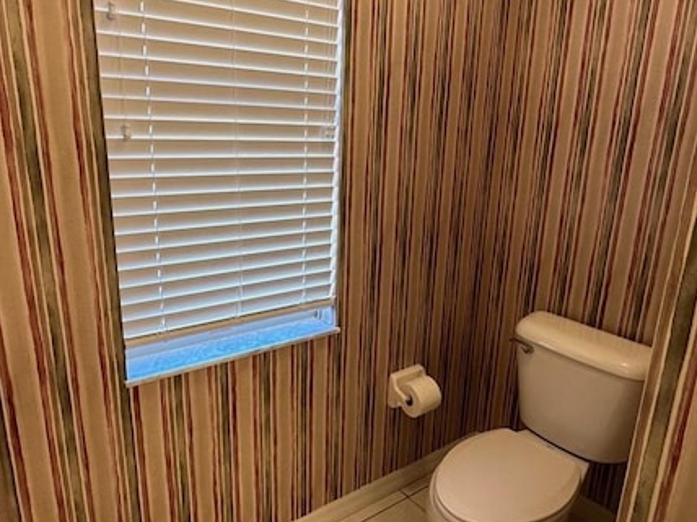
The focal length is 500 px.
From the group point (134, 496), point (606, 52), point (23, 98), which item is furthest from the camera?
point (606, 52)

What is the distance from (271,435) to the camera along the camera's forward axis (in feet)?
5.16

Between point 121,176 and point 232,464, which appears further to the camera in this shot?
point 232,464

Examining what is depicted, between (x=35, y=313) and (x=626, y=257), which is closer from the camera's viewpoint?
(x=35, y=313)

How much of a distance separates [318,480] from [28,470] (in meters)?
0.90

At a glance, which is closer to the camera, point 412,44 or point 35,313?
point 35,313

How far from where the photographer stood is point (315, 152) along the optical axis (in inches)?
57.8

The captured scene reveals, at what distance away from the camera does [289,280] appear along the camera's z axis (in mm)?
1517

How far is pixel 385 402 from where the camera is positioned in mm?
1837

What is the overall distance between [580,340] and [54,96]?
1.58m

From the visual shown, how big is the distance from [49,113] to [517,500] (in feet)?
4.89

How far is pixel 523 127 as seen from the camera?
1.85 meters

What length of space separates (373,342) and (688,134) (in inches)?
44.8

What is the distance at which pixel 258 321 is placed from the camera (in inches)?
59.1

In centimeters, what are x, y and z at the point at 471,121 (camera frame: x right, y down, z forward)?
(44, -51, 182)

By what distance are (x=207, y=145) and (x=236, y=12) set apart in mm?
337

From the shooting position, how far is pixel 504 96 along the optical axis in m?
1.87

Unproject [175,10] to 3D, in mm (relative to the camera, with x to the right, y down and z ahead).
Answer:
(-405, -585, 1156)

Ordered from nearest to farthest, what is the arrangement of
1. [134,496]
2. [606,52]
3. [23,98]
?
[23,98] → [134,496] → [606,52]

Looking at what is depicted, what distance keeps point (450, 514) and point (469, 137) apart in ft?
4.08

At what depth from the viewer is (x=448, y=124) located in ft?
5.75

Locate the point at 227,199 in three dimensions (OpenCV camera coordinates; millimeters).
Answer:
(-327, -166, 1339)

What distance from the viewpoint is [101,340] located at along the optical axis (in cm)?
121
